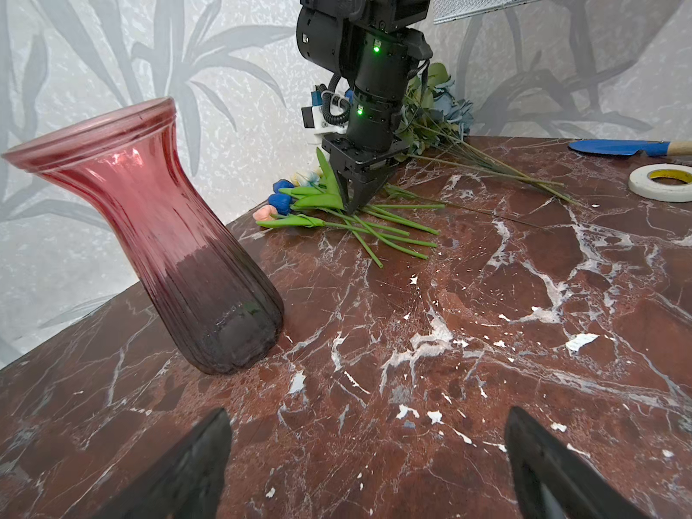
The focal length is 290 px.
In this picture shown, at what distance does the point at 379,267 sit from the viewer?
1.183 ft

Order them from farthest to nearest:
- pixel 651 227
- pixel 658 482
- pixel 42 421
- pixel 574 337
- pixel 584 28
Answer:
pixel 584 28, pixel 42 421, pixel 651 227, pixel 574 337, pixel 658 482

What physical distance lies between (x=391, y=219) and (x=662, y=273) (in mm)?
297

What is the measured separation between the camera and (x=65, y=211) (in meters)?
0.456

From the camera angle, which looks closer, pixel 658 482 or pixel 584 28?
pixel 658 482

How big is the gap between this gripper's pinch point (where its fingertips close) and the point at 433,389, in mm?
159

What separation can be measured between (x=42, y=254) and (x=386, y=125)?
51.3 cm

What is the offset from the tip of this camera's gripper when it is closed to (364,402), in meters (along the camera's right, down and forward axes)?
(0.010, 0.060, 0.147)

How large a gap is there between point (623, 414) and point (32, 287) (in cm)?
68.9

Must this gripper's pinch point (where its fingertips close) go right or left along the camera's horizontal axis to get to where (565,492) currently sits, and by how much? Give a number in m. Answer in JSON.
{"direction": "right", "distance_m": 0.043}

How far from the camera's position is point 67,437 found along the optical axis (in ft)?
0.991

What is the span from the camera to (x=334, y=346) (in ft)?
0.958

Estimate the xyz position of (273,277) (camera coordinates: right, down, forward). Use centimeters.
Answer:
(-9.7, 2.3, 40.7)

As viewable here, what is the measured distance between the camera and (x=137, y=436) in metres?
0.280

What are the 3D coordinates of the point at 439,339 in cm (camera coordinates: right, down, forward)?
(8.7, 6.9, 26.3)

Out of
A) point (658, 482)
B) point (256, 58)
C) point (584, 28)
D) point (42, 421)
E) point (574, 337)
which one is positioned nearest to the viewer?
point (658, 482)

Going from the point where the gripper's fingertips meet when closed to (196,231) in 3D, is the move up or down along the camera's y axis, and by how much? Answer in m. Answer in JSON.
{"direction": "up", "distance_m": 0.072}

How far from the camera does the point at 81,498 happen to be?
252mm

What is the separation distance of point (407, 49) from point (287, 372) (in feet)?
1.027

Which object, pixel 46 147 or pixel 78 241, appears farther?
pixel 78 241

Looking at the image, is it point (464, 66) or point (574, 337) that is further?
point (464, 66)

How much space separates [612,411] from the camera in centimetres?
18.4

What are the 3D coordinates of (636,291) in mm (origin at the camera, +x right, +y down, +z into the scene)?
(261, 27, 241)

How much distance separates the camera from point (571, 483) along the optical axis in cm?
6.0

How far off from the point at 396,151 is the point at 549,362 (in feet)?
0.875

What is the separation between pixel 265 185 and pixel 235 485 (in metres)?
0.540

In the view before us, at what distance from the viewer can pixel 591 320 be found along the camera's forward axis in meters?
0.234
